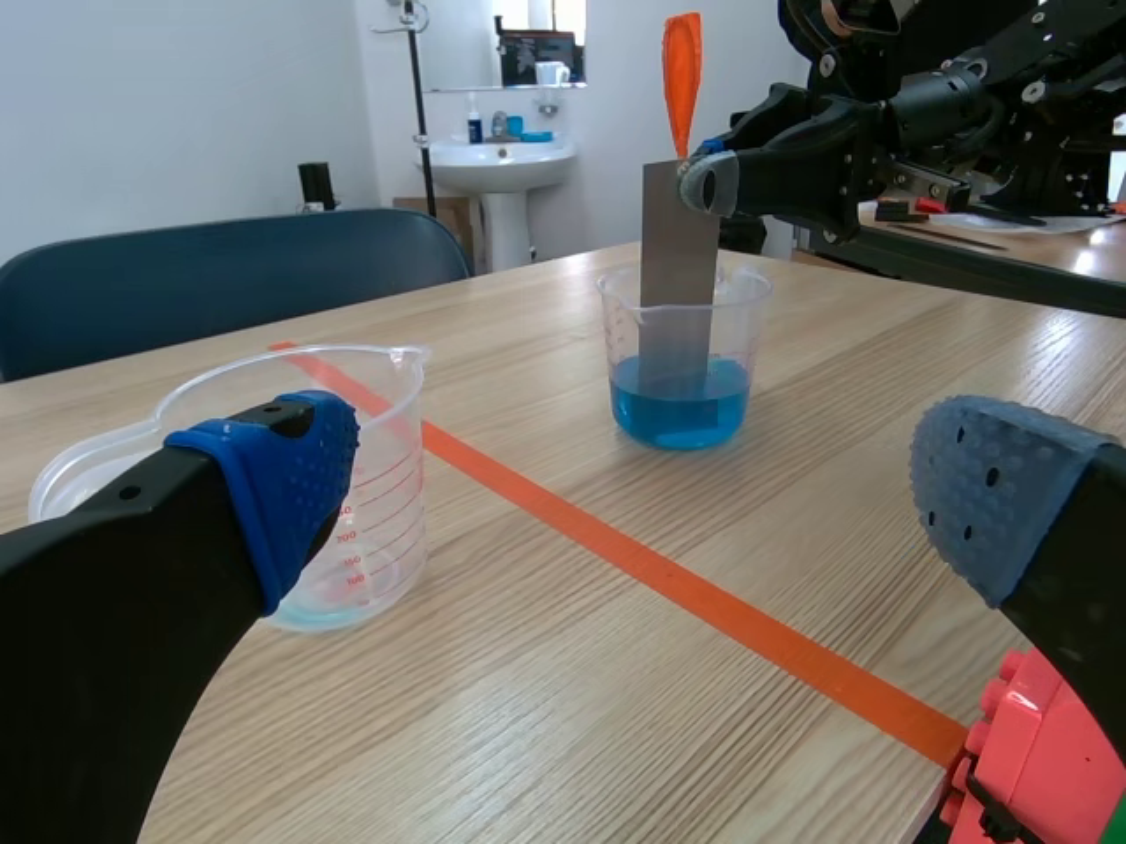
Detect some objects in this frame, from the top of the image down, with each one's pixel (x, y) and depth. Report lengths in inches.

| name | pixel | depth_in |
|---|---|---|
| mirror | [463, 44] | 101.6 |
| soap bottle | [475, 134] | 100.1 |
| white pedestal sink | [504, 174] | 92.4 |
| dark blue chair | [74, 303] | 22.9 |
| clear plastic measuring cup | [681, 377] | 14.1 |
| clear plastic measuring cup | [375, 552] | 10.0 |
| orange tape strip | [938, 737] | 8.4 |

